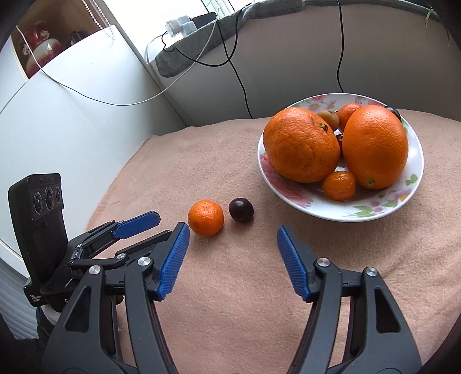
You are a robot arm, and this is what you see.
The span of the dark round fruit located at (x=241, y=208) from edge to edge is 0.9 inches.
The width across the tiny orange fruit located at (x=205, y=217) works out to 1.4 inches.
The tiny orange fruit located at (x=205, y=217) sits 6.4 inches from the camera.
